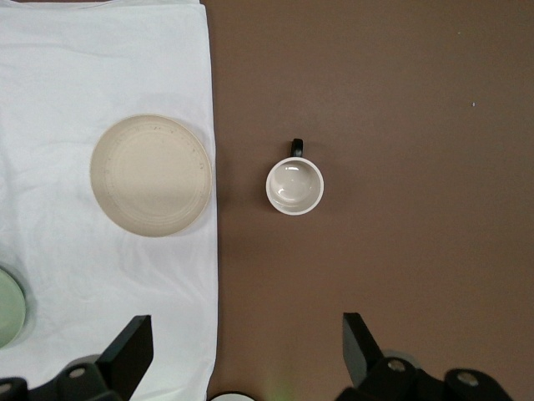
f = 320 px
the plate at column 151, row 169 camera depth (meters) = 0.61
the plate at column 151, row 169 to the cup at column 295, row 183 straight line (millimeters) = 273
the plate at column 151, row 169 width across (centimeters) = 22
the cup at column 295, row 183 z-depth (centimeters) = 62
